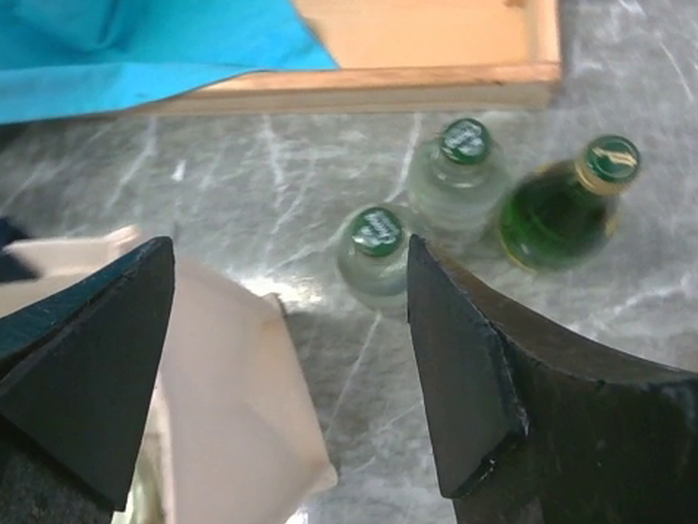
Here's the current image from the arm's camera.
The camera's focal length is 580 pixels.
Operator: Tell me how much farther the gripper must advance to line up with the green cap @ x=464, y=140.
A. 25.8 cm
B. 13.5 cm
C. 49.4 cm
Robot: B.
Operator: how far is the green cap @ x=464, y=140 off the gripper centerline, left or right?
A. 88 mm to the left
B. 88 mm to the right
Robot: B.
